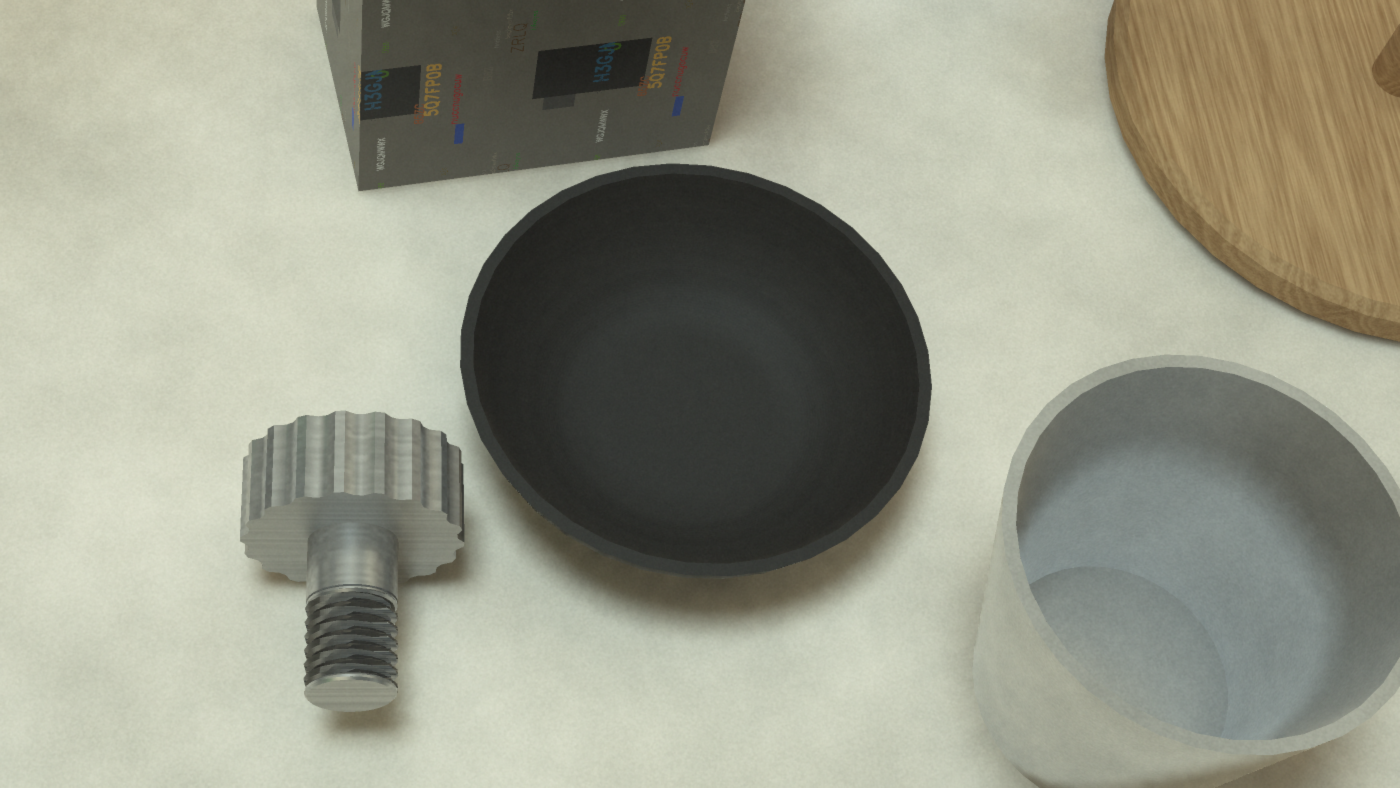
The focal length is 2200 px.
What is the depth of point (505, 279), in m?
0.51
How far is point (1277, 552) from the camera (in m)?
0.49
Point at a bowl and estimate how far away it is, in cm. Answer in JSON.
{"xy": [695, 370], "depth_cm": 53.2}
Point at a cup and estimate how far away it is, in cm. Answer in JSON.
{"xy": [1186, 580], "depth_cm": 51.6}
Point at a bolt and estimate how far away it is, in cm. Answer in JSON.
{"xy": [352, 536], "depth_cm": 46.5}
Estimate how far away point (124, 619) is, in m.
0.48
